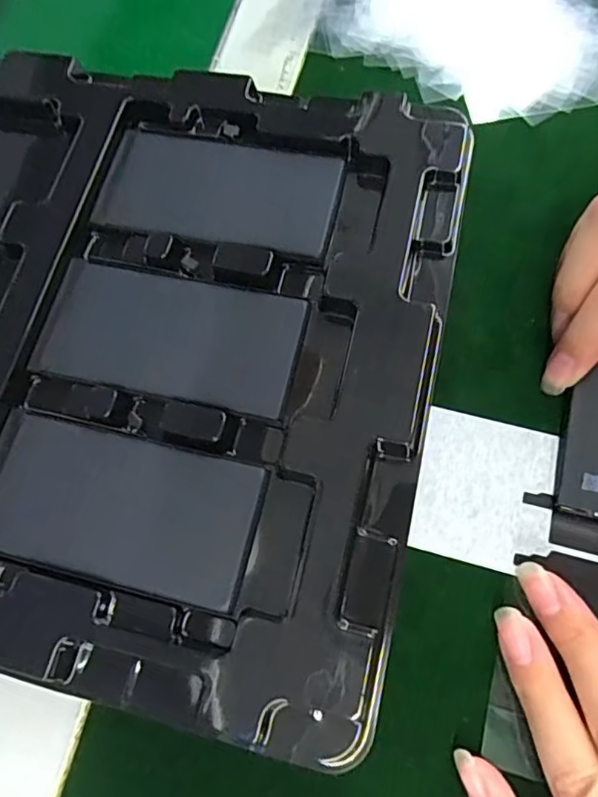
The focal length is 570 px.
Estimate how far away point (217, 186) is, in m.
0.207
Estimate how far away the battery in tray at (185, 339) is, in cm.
19.4
